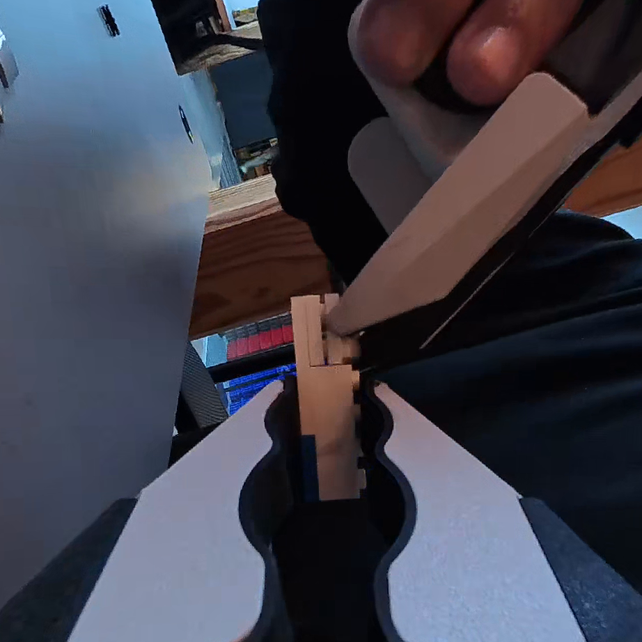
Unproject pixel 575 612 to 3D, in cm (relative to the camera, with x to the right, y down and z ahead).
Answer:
(3.4, 3.9, 6.8)

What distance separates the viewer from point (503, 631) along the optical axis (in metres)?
0.07

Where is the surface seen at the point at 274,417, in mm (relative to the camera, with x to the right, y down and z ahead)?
(-10, 21, 117)

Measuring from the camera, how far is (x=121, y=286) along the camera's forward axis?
0.27 metres

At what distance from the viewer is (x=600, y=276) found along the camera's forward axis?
37.4 cm

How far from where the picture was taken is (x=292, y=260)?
3.025 feet

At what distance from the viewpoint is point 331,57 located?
26.4cm

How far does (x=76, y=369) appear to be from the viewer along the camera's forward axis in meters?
0.19

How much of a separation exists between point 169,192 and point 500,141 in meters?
0.35

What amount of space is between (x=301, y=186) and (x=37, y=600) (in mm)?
265

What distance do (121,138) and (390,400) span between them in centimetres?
29.3

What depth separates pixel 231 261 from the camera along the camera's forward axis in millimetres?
909

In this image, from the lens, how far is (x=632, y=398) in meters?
0.31

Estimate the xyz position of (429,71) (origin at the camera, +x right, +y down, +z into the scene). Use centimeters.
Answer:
(2.4, -5.1, 13.6)

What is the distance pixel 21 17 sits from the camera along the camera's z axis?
0.26 m
